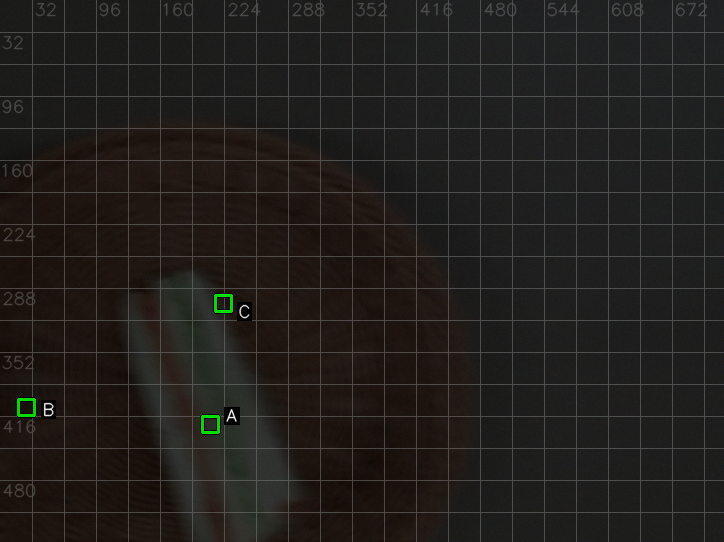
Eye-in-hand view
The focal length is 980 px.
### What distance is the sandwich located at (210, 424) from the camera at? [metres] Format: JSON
{"value_m": 0.457}

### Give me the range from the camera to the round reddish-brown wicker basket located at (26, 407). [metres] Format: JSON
{"value_m": 0.531}

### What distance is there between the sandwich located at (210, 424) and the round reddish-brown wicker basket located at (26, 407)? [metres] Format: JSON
{"value_m": 0.139}

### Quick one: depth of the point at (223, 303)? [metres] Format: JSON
{"value_m": 0.526}

